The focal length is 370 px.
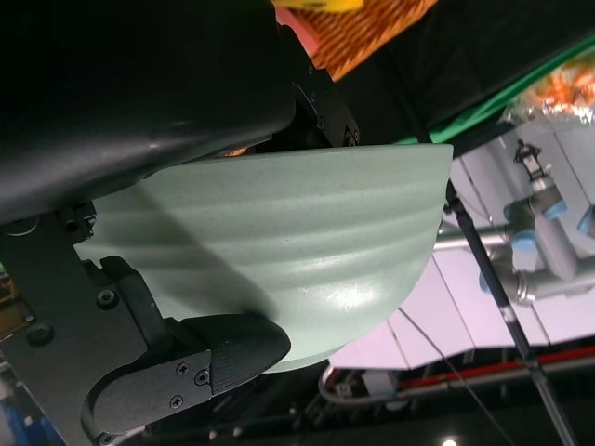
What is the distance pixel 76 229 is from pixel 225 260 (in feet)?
0.139

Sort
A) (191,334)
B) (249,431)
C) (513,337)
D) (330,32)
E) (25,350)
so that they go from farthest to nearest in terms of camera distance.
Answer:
(249,431), (513,337), (330,32), (191,334), (25,350)

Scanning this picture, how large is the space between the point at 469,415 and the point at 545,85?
4.166 meters

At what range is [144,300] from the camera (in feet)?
0.262

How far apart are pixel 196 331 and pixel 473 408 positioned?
476.7 cm

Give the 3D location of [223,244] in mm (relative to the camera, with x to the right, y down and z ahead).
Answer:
(-22, 6, 102)

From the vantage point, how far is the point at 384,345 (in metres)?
2.330

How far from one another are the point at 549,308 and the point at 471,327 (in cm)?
42.2

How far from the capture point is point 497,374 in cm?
423.5

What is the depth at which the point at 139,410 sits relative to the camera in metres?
0.076

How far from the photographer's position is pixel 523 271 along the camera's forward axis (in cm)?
155.3

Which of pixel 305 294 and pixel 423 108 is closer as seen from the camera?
pixel 305 294

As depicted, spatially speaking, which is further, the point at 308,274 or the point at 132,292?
the point at 308,274

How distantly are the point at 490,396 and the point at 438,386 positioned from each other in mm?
593

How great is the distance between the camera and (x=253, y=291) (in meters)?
0.110

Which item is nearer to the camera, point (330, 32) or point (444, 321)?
point (330, 32)

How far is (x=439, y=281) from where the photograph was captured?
80.17 inches

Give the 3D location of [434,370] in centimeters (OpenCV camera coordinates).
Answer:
(175.6, 196.5, 486.1)

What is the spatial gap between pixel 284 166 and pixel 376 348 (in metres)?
2.486

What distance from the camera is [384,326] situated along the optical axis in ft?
7.517

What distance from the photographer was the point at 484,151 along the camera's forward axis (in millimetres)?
1633

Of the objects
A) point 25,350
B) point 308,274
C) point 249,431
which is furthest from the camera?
point 249,431

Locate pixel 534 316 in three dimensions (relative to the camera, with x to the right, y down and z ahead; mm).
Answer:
(1132, 454, 1772)
